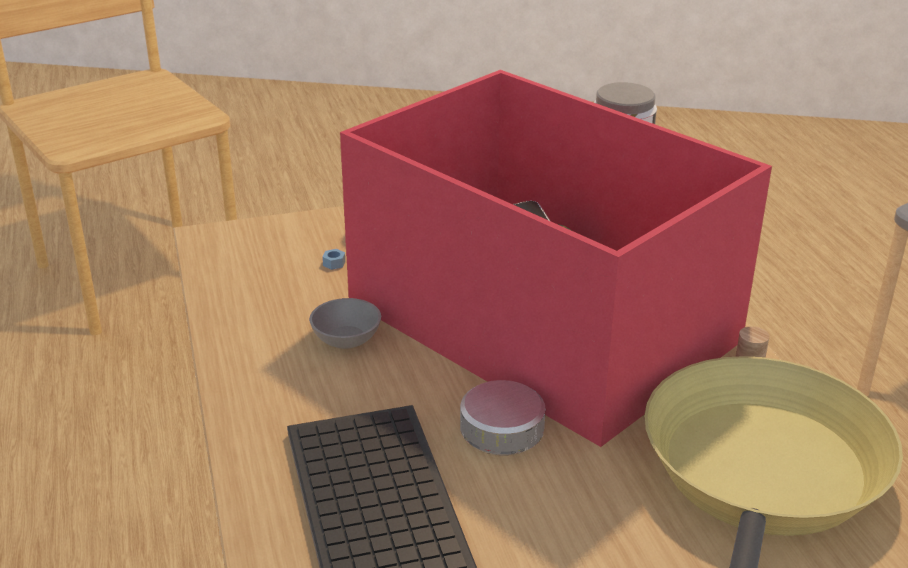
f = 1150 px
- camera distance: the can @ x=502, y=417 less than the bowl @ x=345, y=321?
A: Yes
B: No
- A: Yes
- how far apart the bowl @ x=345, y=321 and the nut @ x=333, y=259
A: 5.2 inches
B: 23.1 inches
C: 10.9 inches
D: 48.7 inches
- A: 5.2 inches
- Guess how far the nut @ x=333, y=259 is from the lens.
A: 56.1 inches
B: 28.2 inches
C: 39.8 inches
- A: 56.1 inches
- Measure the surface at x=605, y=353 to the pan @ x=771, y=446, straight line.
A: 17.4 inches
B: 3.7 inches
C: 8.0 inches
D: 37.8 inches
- C: 8.0 inches
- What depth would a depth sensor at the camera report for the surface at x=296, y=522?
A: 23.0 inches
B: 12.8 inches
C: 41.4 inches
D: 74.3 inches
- C: 41.4 inches
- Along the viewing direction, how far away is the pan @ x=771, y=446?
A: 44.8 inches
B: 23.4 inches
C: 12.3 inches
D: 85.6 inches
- A: 44.8 inches
